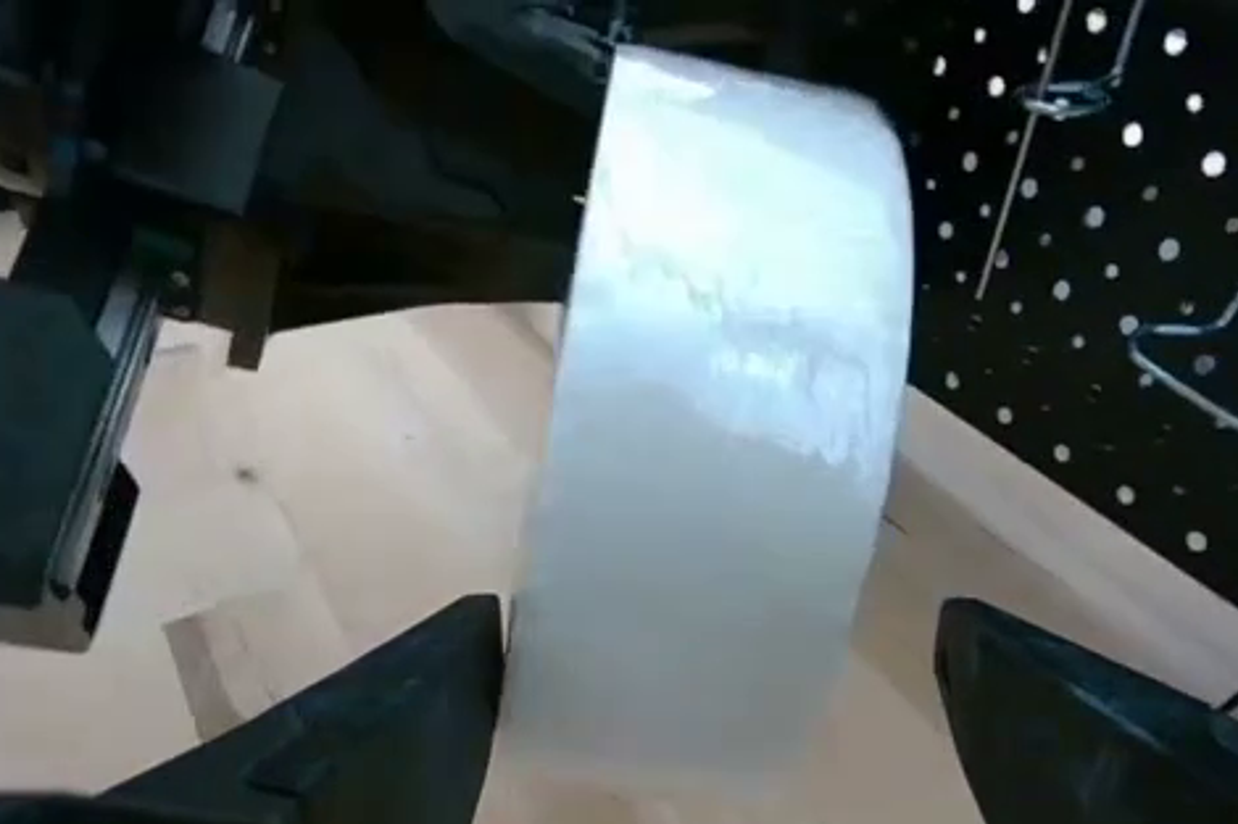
- For a time-of-flight sensor at the lens, would the tape roll or the silver hook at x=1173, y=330 return its echo earlier? Answer the tape roll or the silver hook.
- The tape roll.
- In a left-right mirrored copy of the photo, which side of the silver hook is the tape roll on, right or left?
- Right.
- A robot reported the tape roll as the less distant object compared with the silver hook. Was that report accurate?
- Yes.
- Which half of the frame is the worse place to drop a tool that must not touch the silver hook, left or right?
- Right.
